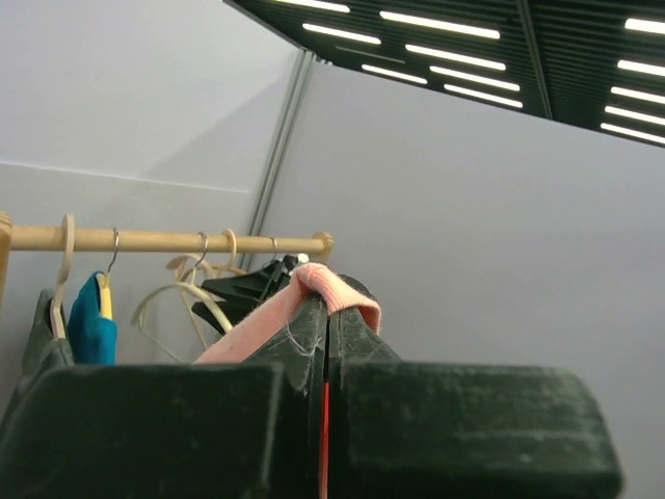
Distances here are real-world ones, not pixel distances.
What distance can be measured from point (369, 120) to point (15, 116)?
2.139 feet

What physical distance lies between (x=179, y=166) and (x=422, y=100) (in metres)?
0.531

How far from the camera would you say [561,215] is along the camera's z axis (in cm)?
75.5

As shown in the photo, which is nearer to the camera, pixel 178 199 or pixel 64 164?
pixel 64 164

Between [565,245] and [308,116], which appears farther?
[308,116]

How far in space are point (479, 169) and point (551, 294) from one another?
10.98 inches

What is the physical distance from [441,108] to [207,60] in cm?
48.3

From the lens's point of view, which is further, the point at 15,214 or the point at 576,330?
the point at 576,330

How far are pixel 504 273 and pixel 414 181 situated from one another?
0.269m

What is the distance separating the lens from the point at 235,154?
3.098ft

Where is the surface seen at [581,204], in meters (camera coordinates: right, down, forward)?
(0.456, -0.086, 0.740)

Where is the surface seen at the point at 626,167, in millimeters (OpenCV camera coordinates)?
(514, -146, 705)

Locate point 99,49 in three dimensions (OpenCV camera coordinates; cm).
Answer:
(-36.8, -31.7, 63.2)

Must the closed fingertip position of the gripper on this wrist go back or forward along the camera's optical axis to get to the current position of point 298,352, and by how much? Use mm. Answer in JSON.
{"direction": "back", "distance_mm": 62}

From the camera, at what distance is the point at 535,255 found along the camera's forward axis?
77.8 cm

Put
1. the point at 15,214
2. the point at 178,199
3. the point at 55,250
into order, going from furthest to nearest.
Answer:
1. the point at 178,199
2. the point at 15,214
3. the point at 55,250

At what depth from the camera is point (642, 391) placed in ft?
2.307

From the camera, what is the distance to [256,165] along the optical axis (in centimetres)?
101.5

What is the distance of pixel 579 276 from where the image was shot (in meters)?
0.744

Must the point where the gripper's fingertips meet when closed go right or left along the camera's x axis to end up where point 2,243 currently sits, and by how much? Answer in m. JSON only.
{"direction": "left", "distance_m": 0.327}

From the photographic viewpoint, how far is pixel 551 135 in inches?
29.82

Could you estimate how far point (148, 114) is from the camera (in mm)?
737

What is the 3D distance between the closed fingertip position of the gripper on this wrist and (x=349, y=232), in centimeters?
82.1

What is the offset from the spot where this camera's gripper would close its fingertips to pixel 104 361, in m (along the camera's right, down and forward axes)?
(-0.248, 0.103, 0.291)

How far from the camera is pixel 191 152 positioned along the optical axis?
0.847 metres

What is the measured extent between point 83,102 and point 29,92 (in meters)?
0.074

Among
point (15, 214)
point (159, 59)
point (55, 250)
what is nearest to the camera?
point (55, 250)
